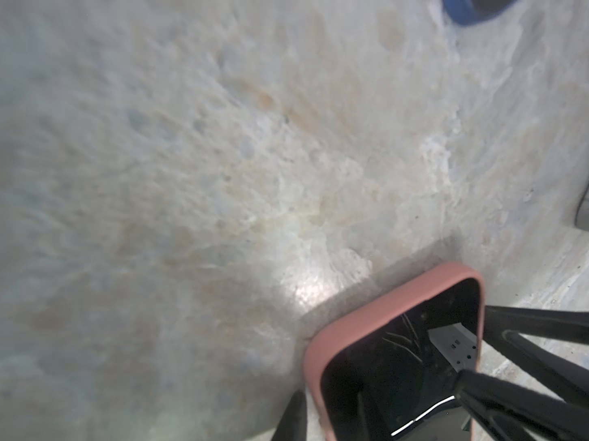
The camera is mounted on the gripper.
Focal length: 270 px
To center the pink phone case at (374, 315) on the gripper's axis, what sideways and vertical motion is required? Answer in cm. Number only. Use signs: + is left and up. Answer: -1.5, 3.0
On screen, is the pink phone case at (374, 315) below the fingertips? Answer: no
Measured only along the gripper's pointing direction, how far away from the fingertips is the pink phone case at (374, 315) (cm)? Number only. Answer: 0.8
